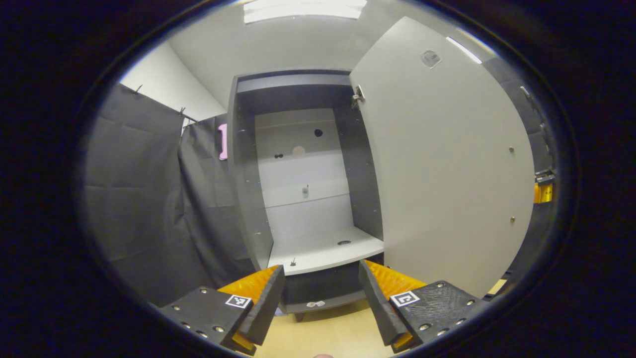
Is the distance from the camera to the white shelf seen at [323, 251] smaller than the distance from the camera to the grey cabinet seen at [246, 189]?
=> no
